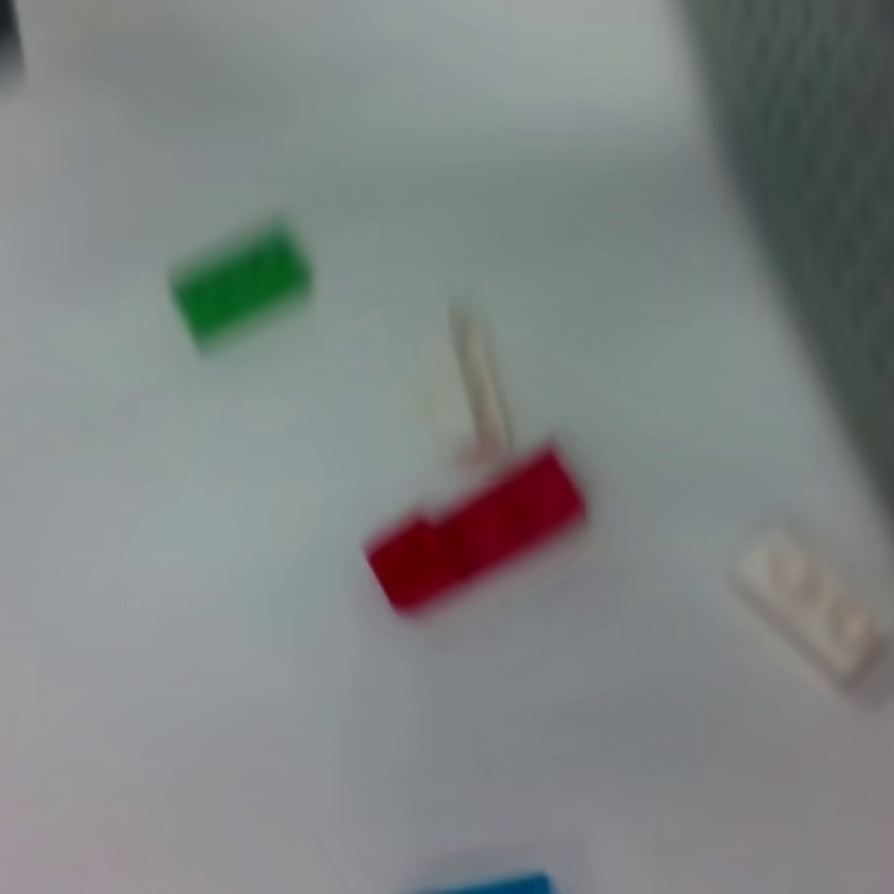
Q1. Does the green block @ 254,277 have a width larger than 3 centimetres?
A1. no

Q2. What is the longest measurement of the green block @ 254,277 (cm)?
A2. 3.2 centimetres.

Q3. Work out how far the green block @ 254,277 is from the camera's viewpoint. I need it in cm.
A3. The camera is 31.7 centimetres from the green block @ 254,277.

